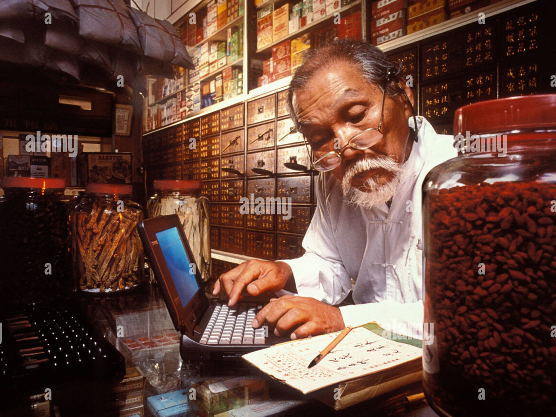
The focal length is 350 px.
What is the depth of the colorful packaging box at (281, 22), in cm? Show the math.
Edge pixels: (281, 6), (279, 39)
True size ≈ 25.6 cm
Size in pixels = √((281 - 279)² + (39 - 6)²) = 33 px
Distance = focal length · true size / size in pixels = 350 · 25.6 / 33 = 271.5 cm
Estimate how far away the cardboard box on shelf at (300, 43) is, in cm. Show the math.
Edge pixels: (290, 48), (311, 38)
True size ≈ 16.4 cm
Size in pixels = √((311 - 290)² + (48 - 38)²) = 23 px
Distance = focal length · true size / size in pixels = 350 · 16.4 / 23 = 249.6 cm
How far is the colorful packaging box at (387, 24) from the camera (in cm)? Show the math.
Edge pixels: (371, 29), (405, 17)
True size ≈ 19.6 cm
Size in pixels = √((405 - 371)² + (29 - 17)²) = 36 px
Distance = focal length · true size / size in pixels = 350 · 19.6 / 36 = 190.6 cm
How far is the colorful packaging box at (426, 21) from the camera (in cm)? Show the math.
Edge pixels: (406, 27), (446, 14)
True size ≈ 20.9 cm
Size in pixels = √((446 - 406)² + (27 - 14)²) = 42 px
Distance = focal length · true size / size in pixels = 350 · 20.9 / 42 = 174.2 cm
